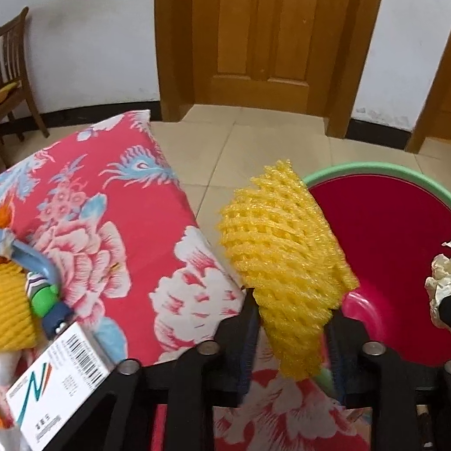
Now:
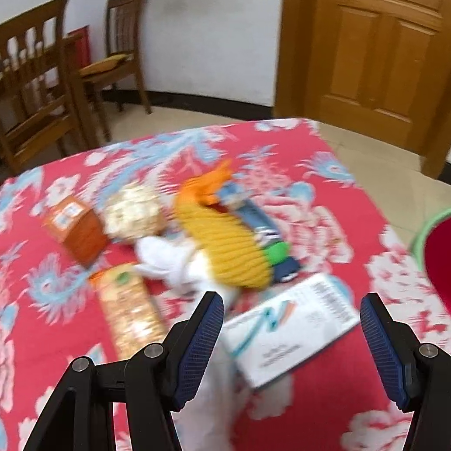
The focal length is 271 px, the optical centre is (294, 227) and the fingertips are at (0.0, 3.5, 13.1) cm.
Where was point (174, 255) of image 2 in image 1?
out of view
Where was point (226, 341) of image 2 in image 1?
[11, 410]
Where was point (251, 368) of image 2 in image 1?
[29, 439]
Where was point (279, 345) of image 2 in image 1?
[44, 416]
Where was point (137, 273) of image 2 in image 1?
out of view
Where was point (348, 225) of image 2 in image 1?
[133, 241]
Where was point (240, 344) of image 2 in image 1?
[19, 414]
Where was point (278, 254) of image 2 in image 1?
[43, 303]
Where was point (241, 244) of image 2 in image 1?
out of view
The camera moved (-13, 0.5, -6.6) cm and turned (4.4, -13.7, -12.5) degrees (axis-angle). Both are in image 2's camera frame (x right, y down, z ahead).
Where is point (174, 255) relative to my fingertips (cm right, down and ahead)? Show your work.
Same point in image 1: out of view, so can't triangulate
Depth: about 17.5 cm
Right of the camera: about -8.4 cm
Down from the camera: about 2.0 cm
Offset = (right, down, depth) - fingertips = (-8.4, 2.0, 17.5) - (0.0, 3.5, 13.1) = (-8.4, -1.5, 4.4) cm
Between the fingers? no
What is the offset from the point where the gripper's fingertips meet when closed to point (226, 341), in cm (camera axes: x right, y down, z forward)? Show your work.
Same point in image 1: (11, 410)
Lens distortion: too large to triangulate
Depth: about 16.0 cm
Right of the camera: about -4.4 cm
Down from the camera: about 7.4 cm
Offset = (right, down, depth) - fingertips = (-4.4, 7.4, 16.0) - (0.0, 3.5, 13.1) = (-4.4, 3.9, 2.9) cm
Between the fingers? no
